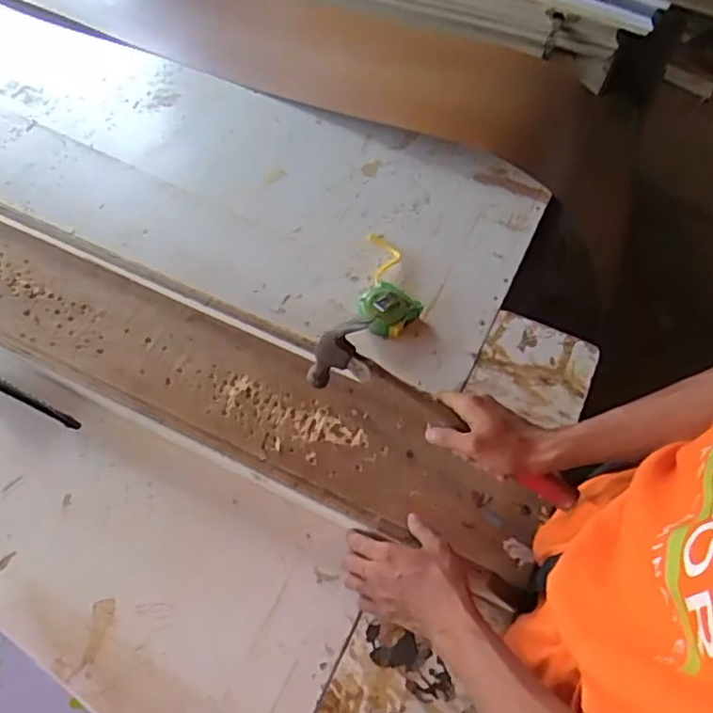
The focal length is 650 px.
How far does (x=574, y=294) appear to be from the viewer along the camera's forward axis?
60.34 inches

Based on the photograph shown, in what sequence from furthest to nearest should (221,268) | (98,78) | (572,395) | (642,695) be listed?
1. (98,78)
2. (221,268)
3. (572,395)
4. (642,695)

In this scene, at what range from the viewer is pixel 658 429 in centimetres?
55.7

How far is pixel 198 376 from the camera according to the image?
2.644 feet

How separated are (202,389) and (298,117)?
22.20 inches

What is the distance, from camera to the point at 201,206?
989 mm

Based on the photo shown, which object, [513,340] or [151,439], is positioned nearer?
[151,439]

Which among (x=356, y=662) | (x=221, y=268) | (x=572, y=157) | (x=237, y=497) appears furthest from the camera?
(x=572, y=157)

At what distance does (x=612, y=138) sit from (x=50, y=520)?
1.237 meters

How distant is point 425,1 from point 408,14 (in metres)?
0.054

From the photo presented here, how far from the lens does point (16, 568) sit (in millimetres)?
689

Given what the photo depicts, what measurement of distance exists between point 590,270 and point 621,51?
47.9cm

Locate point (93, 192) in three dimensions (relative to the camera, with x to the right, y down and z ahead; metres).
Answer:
(-0.407, -0.254, 1.000)

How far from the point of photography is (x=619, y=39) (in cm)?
119.6

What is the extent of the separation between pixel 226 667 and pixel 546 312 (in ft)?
3.785

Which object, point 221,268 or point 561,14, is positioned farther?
point 561,14

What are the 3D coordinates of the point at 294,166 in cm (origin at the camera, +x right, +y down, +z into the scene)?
(-9.9, -30.4, 103.5)

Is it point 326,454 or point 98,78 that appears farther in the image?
point 98,78

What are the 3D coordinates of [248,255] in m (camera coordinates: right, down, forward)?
(-0.157, -0.147, 0.938)

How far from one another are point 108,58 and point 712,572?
51.32 inches

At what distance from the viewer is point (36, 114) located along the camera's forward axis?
1.110 metres

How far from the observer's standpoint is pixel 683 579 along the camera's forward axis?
25.6 centimetres

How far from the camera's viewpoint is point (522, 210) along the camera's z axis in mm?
1007
